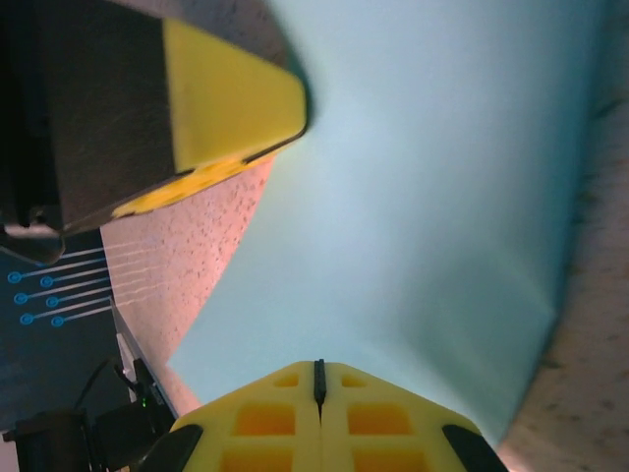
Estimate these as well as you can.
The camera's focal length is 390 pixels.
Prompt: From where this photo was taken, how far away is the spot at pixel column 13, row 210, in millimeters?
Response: ~103 millimeters.

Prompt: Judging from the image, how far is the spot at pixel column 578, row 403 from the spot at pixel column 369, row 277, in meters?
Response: ~0.054 meters.

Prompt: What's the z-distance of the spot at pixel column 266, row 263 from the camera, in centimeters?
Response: ~15.6 centimeters.

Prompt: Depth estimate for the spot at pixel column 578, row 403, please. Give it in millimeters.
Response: ~68 millimeters.

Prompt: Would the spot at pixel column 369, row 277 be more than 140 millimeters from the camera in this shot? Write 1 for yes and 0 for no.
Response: 0

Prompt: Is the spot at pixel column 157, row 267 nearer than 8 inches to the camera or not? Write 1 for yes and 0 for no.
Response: 0

